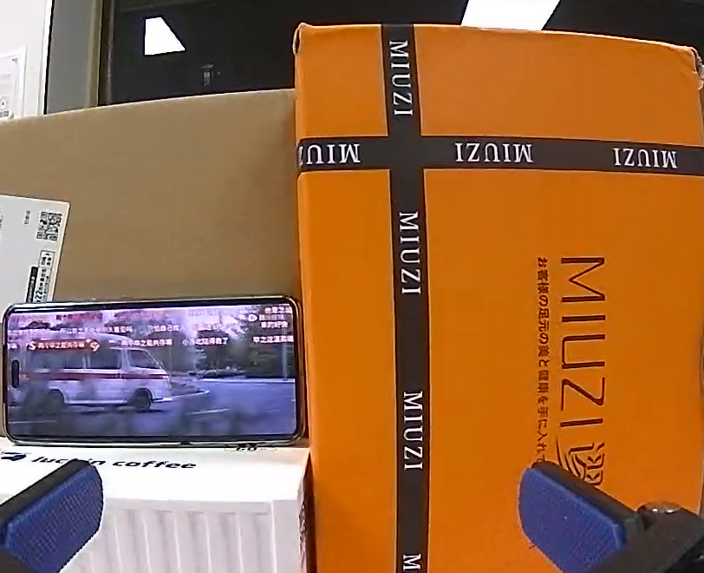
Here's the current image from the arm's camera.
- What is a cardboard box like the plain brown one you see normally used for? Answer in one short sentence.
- It is normally used for packing, storing or shipping goods.
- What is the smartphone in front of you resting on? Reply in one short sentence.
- The smartphone is resting on a white box with luckin coffee printed on it.
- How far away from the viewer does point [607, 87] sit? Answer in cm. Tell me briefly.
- I'd estimate 28.8 centimetres.
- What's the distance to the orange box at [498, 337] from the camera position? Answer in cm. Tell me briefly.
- 28.7 centimetres from the camera.
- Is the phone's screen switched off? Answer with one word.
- No
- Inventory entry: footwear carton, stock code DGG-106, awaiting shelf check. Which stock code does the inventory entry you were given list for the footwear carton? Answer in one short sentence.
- The stock code listed for the footwear carton is DGG-106.
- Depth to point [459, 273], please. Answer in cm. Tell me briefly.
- That's 28.5 centimetres.
